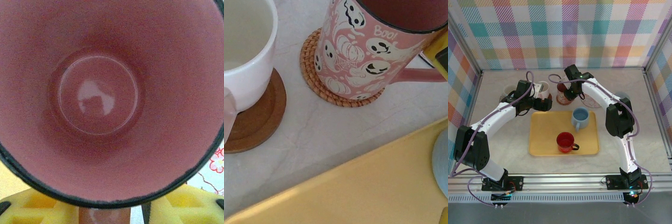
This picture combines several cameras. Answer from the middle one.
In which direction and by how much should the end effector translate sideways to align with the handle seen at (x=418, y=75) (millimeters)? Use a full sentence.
The sideways correction needed to align the end effector with the handle seen at (x=418, y=75) is 97 millimeters right.
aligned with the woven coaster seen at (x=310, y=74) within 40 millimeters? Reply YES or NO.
YES
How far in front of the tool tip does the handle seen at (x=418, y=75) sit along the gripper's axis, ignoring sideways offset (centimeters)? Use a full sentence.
Projected onto the approach axis, the distance from the fingertips to the handle seen at (x=418, y=75) comes to 16.2 centimeters.
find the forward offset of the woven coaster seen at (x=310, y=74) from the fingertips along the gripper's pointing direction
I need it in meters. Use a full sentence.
To be level with the woven coaster seen at (x=310, y=74), the gripper must still advance 0.194 meters.
